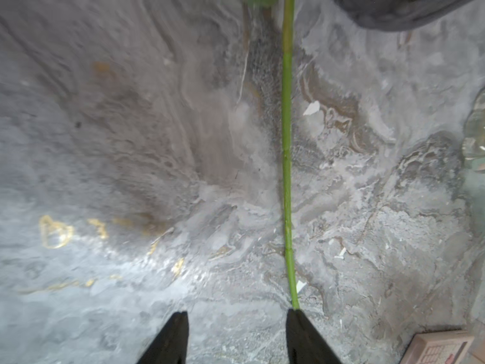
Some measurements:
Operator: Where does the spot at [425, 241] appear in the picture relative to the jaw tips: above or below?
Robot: Above
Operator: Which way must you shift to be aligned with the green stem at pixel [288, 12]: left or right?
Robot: Right
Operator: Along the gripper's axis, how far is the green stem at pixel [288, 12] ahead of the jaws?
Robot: 8.2 centimetres
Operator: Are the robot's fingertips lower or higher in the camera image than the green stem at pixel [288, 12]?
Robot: Lower
